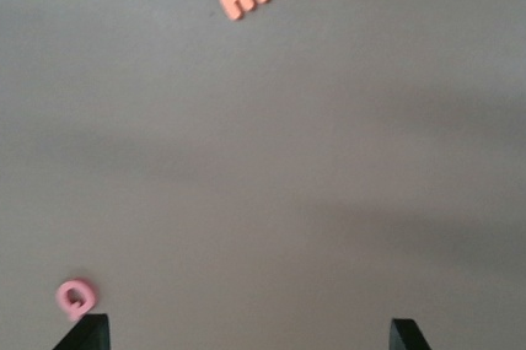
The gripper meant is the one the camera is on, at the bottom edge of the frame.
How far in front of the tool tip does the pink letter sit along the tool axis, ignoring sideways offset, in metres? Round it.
about 0.25 meters
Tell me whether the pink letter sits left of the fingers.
yes
